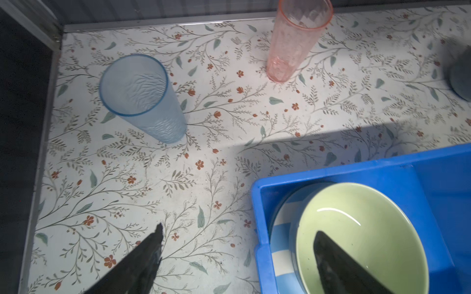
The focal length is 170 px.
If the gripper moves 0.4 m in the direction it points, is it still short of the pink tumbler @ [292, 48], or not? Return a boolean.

false

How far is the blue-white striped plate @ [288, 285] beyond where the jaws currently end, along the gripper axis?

about 0.067 m

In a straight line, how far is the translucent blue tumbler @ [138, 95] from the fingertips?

about 0.266 m

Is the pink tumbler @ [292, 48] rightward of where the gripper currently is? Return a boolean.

true

